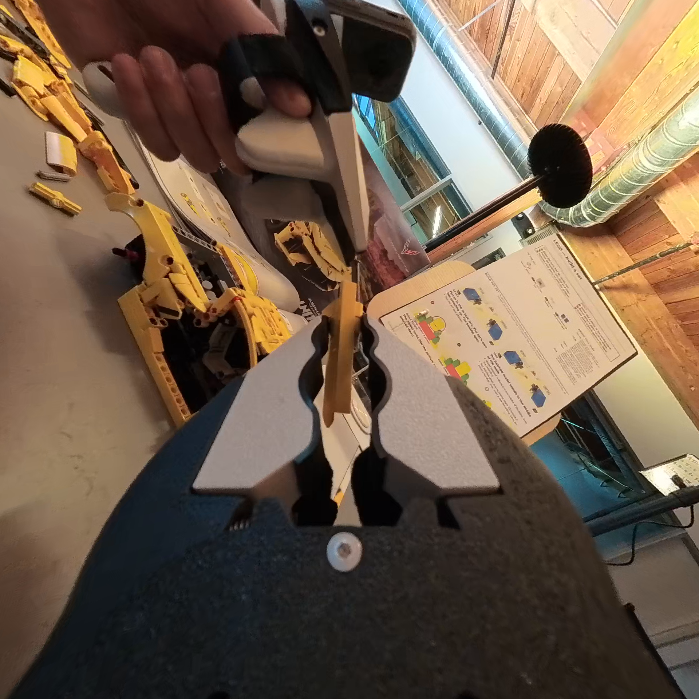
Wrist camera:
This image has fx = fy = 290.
From the camera, how far is the instruction board at x=510, y=332? No need to be exact. Say it as you would aloud.
fifty-three centimetres
From the camera, how far is the point at x=372, y=198? No need to be exact. Say it as you would aloud.
fifty-two centimetres
From the camera, how far is the table at x=66, y=291? No need to be exact. Say it as you would aloud.
seventeen centimetres
From the camera, how far is the thin grey pin at x=357, y=266? No need to be exact. Say it as you would aloud.
sixteen centimetres
From the camera, how far is the point at x=534, y=60? No need to be exact. Say it as you would aloud.
three hundred thirteen centimetres
From the camera, how far is the point at x=520, y=65? No need to be exact. Say it as you would aloud.
three hundred thirty-three centimetres
